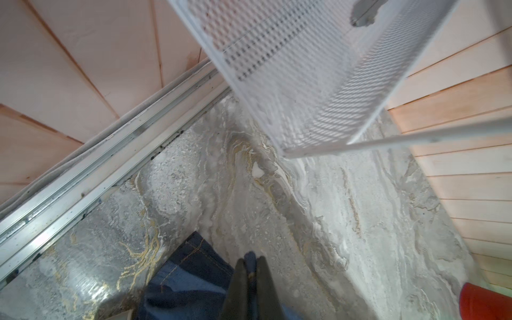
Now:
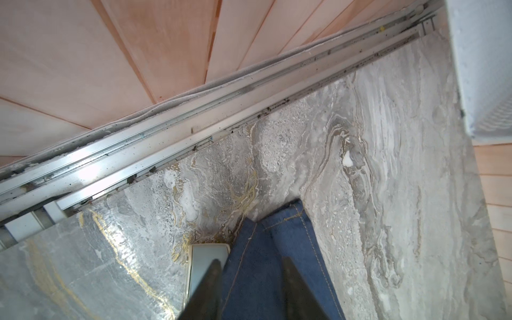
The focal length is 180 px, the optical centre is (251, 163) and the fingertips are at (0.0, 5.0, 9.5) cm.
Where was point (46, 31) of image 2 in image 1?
out of view
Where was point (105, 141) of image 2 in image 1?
out of view
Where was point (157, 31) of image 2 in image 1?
out of view
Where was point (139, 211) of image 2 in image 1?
[18, 314]
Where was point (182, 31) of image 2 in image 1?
out of view
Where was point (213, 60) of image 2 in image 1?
[66, 127]
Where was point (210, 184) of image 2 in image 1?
[101, 254]
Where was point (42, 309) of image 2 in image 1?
out of view
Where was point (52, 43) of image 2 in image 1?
out of view
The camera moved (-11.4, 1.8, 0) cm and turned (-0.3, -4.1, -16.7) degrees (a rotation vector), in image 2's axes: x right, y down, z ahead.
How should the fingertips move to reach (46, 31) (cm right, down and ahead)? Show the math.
Match in image 1: out of view, so can't triangulate
Depth by eye ≈ 8.4 cm
Right of the camera ≈ -9.6 cm
Down from the camera ≈ -5.8 cm
Offset = (right, down, depth) - fingertips = (-9.6, -5.8, 8.4) - (0.0, 5.0, 9.5) = (-9.6, -10.8, -1.1) cm
Is that point where the fingertips would close? no
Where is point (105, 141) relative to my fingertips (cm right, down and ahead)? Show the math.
Match in image 1: out of view, so can't triangulate
Depth by eye ≈ 18.0 cm
Right of the camera = (x - centre x) · depth / focal length = (105 - 251) · 18.0 / 180 = -14.6 cm
Down from the camera = (y - centre y) · depth / focal length = (141 - 163) · 18.0 / 180 = -2.2 cm
Offset = (right, down, depth) - fingertips = (-14.6, -2.2, 18.0) - (0.0, 5.0, 9.5) = (-14.6, -7.2, 8.5) cm
Is that point where the fingertips would close? no
